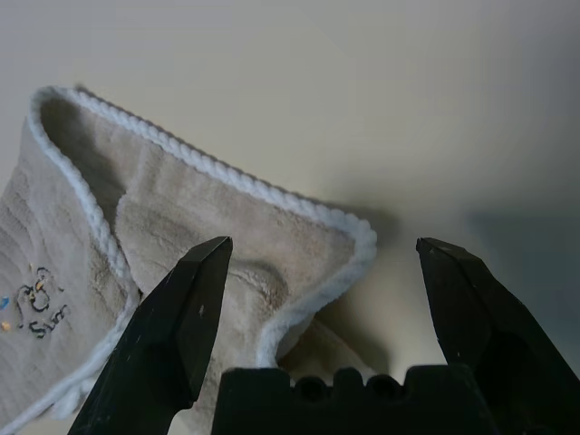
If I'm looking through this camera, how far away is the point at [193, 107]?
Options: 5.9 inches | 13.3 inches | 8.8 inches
8.8 inches
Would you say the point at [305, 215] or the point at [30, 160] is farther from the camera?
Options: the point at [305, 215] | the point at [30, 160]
the point at [30, 160]
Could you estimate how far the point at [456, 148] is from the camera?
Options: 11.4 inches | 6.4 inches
6.4 inches
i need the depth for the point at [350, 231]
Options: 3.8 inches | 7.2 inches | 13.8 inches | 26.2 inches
7.2 inches
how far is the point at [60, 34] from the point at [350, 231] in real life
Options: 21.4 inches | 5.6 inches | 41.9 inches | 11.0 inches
11.0 inches
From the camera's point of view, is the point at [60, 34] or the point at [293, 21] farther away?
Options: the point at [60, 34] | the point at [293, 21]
the point at [60, 34]
